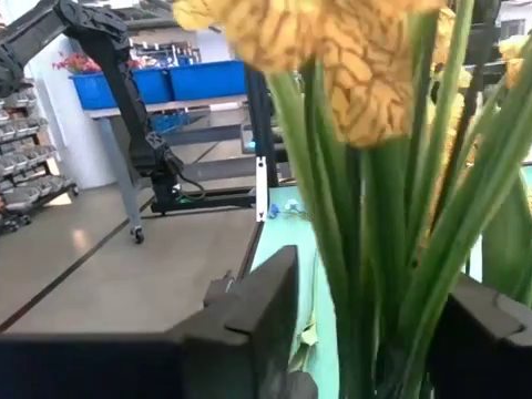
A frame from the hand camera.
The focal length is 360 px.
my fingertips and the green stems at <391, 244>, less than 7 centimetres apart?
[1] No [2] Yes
2
